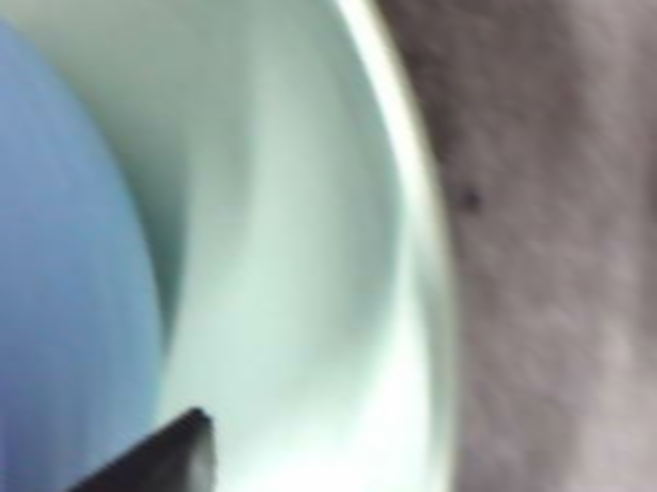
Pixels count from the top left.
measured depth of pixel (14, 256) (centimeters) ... 12.0
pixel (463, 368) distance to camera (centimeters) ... 15.2
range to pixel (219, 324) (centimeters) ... 17.5
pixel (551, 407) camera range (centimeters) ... 14.5
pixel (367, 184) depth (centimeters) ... 15.5
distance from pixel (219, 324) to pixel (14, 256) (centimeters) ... 5.9
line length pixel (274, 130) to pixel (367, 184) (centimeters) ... 1.9
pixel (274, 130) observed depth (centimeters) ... 16.3
